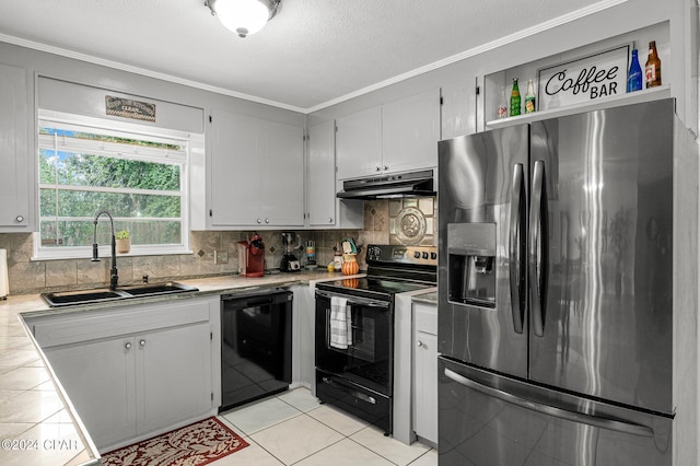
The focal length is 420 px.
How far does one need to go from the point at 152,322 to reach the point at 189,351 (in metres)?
0.32

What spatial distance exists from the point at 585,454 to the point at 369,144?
235 centimetres

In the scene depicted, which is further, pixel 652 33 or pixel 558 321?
pixel 652 33

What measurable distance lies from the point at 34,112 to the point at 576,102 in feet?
9.92

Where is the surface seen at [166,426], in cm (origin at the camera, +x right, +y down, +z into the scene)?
(-114, 120, 262)

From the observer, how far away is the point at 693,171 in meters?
1.69

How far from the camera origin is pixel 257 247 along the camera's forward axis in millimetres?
3424

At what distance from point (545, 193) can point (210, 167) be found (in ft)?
7.82

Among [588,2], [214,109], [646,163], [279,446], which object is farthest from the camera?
[214,109]

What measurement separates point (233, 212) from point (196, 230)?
31 cm

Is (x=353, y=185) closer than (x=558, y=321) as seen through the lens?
No

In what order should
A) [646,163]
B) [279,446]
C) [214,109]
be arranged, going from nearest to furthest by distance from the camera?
[646,163]
[279,446]
[214,109]

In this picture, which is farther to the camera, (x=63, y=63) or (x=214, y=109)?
(x=214, y=109)

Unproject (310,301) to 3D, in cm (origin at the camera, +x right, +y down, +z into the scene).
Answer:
(-30, 52, 319)

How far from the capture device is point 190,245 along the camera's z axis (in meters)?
3.36

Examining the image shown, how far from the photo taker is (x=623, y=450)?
144cm

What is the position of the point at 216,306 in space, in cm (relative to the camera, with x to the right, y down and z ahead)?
(-90, 49, 282)

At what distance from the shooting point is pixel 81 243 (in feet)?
9.55

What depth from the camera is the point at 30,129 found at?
7.82ft

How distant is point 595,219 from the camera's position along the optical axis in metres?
1.48

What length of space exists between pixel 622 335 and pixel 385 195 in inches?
75.6

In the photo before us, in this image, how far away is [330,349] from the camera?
2943 mm

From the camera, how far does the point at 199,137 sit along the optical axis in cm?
314
